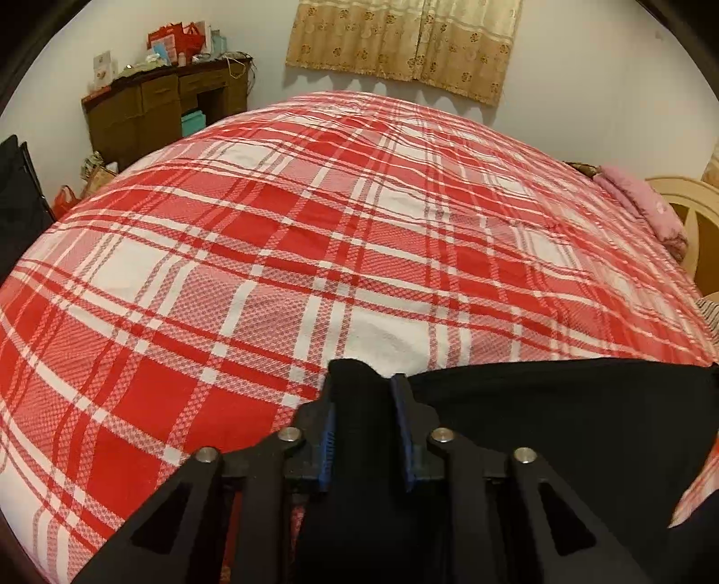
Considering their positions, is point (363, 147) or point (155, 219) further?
point (363, 147)

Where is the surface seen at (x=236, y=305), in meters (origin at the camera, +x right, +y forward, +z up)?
(-0.056, 0.115, 0.002)

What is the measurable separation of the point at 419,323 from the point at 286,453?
0.091 meters

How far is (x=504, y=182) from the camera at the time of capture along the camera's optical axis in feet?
1.099

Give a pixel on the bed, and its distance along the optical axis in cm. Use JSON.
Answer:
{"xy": [315, 252], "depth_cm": 15.1}

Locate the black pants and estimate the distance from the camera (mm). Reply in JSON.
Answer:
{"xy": [562, 431], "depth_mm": 98}

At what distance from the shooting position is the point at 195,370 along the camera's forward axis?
9.1 cm

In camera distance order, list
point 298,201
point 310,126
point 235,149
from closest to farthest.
1. point 298,201
2. point 235,149
3. point 310,126

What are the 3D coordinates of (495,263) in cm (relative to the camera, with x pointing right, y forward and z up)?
(10.0, 18.8, 3.5)

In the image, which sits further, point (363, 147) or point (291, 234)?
point (363, 147)

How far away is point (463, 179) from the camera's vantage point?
0.966ft

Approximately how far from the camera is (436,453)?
0.227ft

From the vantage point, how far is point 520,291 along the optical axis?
17.3cm

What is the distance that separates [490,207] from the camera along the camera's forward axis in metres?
0.257

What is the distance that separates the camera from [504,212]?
0.257 metres

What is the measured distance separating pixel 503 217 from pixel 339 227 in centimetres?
18.4

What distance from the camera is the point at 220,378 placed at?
0.303 feet

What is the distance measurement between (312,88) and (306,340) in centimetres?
205.4

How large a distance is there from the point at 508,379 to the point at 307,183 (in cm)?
19.4
